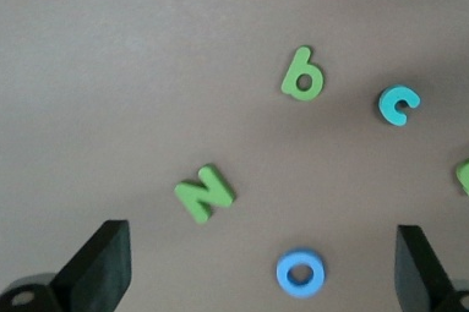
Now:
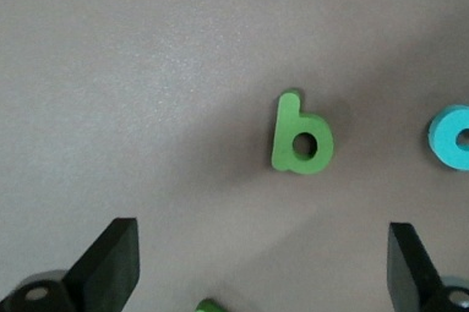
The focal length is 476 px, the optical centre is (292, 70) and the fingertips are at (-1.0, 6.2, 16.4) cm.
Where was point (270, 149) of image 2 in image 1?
[283, 79]
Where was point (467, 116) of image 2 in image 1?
[405, 93]
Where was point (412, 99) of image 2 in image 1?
[376, 74]
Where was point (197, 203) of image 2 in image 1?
[224, 100]
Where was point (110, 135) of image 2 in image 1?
[184, 40]
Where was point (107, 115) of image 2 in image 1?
[186, 27]
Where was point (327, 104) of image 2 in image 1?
[325, 61]
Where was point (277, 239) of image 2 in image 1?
[267, 136]
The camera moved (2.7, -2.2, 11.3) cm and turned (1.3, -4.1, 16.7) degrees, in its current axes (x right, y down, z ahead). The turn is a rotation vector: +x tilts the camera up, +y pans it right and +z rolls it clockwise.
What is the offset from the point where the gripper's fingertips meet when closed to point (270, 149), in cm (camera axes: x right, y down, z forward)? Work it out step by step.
In image 1: (283, 79)
Lens distortion: small
With the camera's turn undone = (283, 79) rotated by (-1.3, 4.1, -16.7) degrees = (321, 87)
Disparity in y = 87 - 149 = -62 px
Pixels from centre = 87 - 70 = 17 px
Depth = (focal length × move down - pixels from centre × move ahead) / disparity = (476 × (-2.2) - 17 × 11.3) / (-62) = (-1047.2 - 192.1) / (-62) = -1239.3 / (-62) = 20.0 cm
Right of the camera = (x - centre x) × depth / focal length = (270 - 292) × 20.0 / 476 = -0.9 cm
Down from the camera = (y - centre y) × depth / focal length = (149 - 70) × 20.0 / 476 = 3.3 cm
Offset = (right, down, depth) - fingertips = (-0.9, 3.3, 20.0) - (-1.0, 6.2, 16.4) = (0.1, -2.9, 3.6) cm
If I closed now, would that point be between the fingertips? no
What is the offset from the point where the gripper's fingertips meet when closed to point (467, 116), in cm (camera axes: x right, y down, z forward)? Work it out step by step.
In image 1: (405, 93)
Lens distortion: small
With the camera's turn undone = (405, 93) rotated by (-1.3, 4.1, -16.7) degrees = (445, 65)
Disparity in y = 65 - 116 = -51 px
Pixels from centre = 65 - 70 = -5 px
Depth = (focal length × move down - pixels from centre × move ahead) / disparity = (476 × (-2.2) - (-5) × 11.3) / (-51) = (-1047.2 - (-56.5)) / (-51) = -990.7 / (-51) = 19.4 cm
Right of the camera = (x - centre x) × depth / focal length = (467 - 292) × 19.4 / 476 = 7.1 cm
Down from the camera = (y - centre y) × depth / focal length = (116 - 70) × 19.4 / 476 = 1.9 cm
Offset = (right, down, depth) - fingertips = (7.1, 1.9, 19.4) - (-1.0, 6.2, 16.4) = (8.1, -4.3, 3.0) cm
If I closed now, would that point be between the fingertips? no
